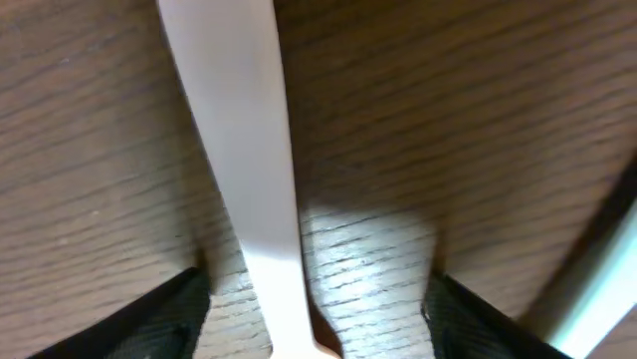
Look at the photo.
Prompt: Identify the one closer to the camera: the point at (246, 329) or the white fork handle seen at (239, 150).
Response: The white fork handle seen at (239, 150)

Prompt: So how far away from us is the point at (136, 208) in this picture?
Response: About 87 mm

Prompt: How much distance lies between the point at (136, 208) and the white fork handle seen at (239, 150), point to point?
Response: About 36 mm

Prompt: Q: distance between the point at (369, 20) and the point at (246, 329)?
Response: About 96 mm

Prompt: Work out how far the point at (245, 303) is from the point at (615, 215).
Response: About 106 mm

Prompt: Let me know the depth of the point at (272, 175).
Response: About 77 mm

